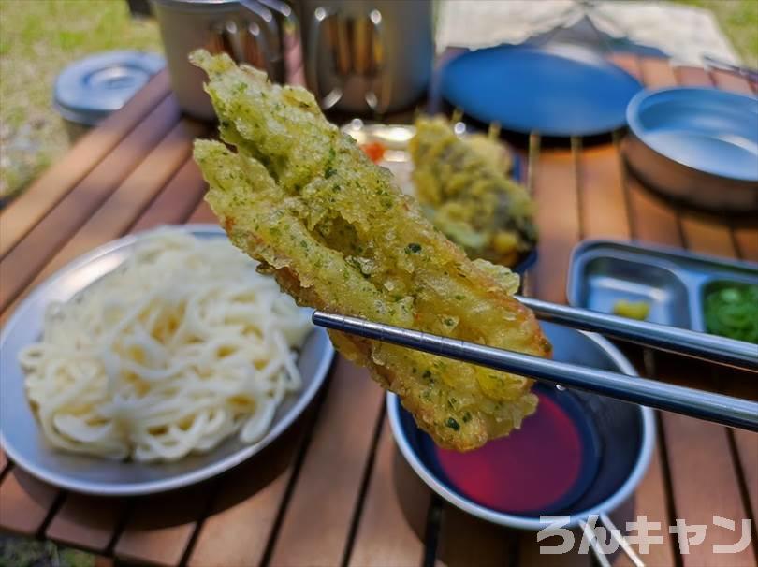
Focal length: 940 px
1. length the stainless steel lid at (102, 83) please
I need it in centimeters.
10.4 centimeters
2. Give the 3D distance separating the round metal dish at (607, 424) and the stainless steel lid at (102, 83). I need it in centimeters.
59.5 centimeters
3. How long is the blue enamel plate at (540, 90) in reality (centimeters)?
15.1 centimeters
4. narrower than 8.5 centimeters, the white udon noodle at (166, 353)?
No
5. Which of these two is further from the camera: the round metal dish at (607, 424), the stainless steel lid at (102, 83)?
The stainless steel lid
